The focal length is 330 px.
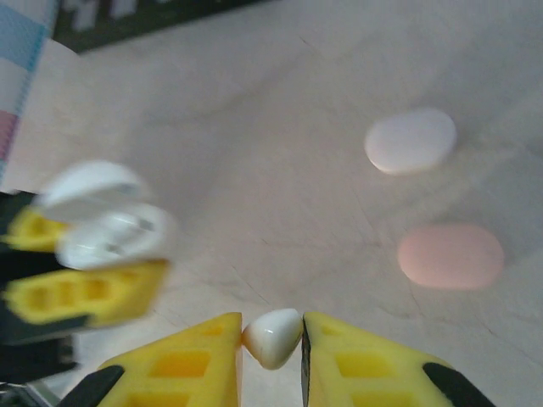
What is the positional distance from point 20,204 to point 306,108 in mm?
228

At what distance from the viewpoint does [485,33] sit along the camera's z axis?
9.47 inches

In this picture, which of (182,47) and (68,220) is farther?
(182,47)

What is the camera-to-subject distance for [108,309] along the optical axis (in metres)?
0.140

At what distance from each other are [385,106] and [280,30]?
0.461 ft

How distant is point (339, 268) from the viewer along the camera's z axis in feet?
0.865

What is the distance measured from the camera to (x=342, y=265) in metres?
0.263

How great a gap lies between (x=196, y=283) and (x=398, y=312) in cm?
18.7

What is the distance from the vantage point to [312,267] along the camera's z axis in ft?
0.900

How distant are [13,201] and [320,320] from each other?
0.157m

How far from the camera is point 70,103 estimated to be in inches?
19.52

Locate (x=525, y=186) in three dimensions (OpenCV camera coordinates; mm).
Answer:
(168, -12, 215)

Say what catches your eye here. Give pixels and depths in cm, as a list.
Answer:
- pink pebble-shaped case (450,255): 20.6 cm
- white pebble-shaped case (411,140): 22.8 cm

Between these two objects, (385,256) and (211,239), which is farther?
(211,239)

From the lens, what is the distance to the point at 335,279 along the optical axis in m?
0.264

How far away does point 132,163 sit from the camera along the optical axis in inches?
15.95

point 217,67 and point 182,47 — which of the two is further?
point 182,47

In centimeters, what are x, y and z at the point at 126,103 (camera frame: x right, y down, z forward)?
(-18.3, -13.2, 43.1)
